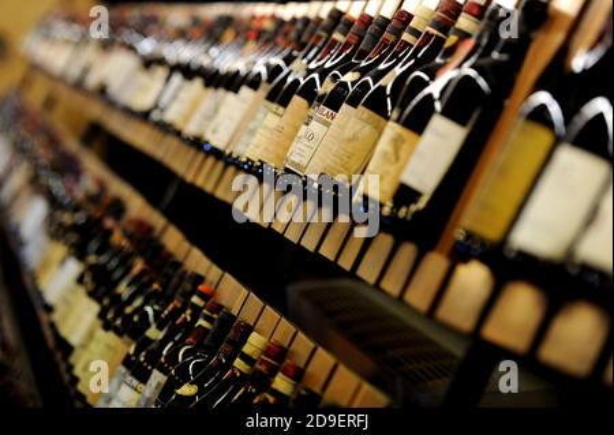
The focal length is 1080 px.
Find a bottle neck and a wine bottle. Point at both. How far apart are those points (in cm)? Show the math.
Bottle neck: at (371, 37), depth ~ 143.3 cm
Wine bottle: at (157, 351), depth ~ 160.9 cm
Offset across the image ~ 53.8 cm
Depth offset = 160.9 - 143.3 = 17.6 cm
Distance = sqrt(offset across the image**2 + depth offset**2) = sqrt(53.8**2 + 17.6**2) = 56.6 cm
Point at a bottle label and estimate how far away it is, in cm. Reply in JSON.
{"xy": [508, 182], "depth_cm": 106.4}
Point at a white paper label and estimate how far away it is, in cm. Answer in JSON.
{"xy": [434, 154], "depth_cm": 113.6}
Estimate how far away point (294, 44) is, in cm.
165.0
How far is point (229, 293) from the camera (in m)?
1.590
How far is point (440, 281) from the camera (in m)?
1.116
